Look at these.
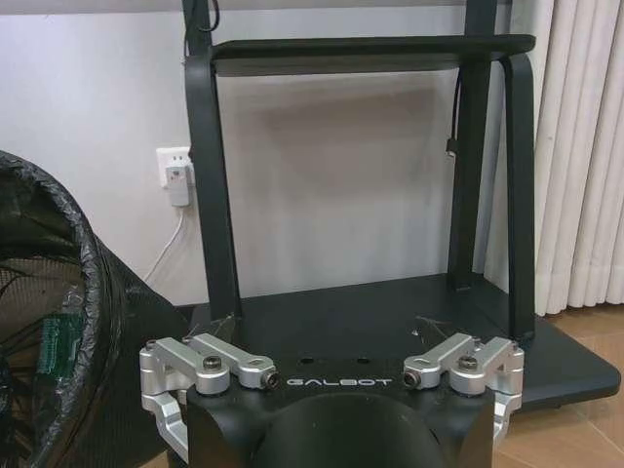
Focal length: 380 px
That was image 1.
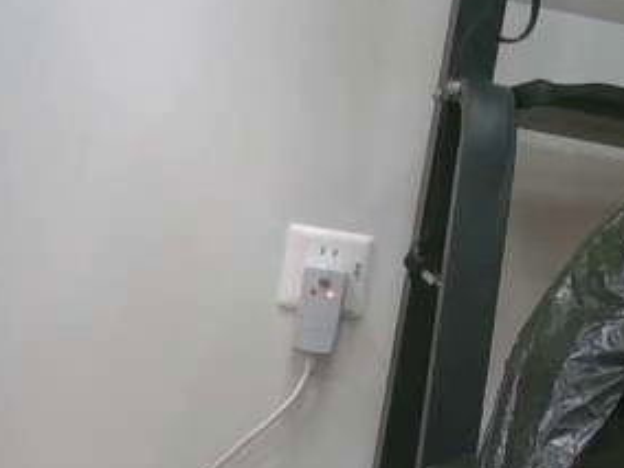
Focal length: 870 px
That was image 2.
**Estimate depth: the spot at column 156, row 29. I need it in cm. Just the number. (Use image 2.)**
86.5

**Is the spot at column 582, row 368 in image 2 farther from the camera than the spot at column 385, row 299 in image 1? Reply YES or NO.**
NO

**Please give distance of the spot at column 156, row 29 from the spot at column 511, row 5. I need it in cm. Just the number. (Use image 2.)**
34.5

